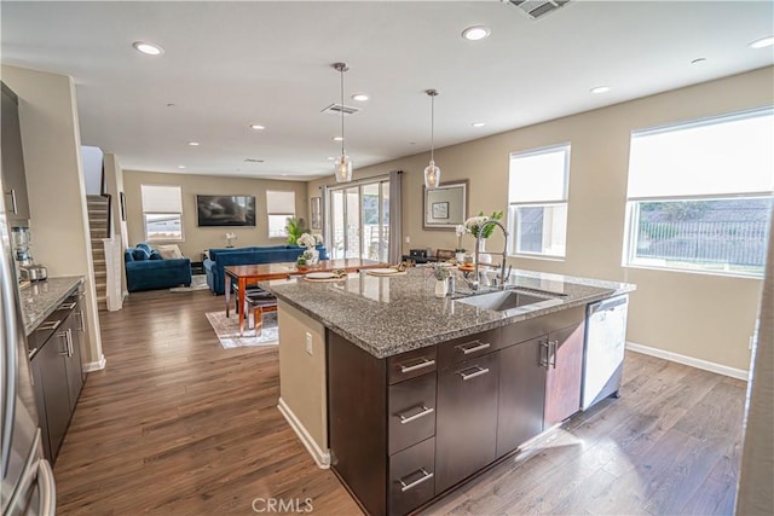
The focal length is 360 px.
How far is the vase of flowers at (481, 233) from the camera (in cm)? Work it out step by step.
Edge pixels: (469, 217), (488, 257)
Actual size ≈ 33.0 cm
Size in the image = √((488 − 469)² + (257 − 217)²) = 44 px
Distance = focal length × actual size / size in the image = 360 × 33.0 / 44 = 270.0 cm
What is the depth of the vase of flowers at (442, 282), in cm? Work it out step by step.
Edge pixels: (441, 263), (441, 297)
Actual size ≈ 21.1 cm
Size in the image = 297 − 263 = 34 px
Distance = focal length × actual size / size in the image = 360 × 21.1 / 34 = 223.4 cm
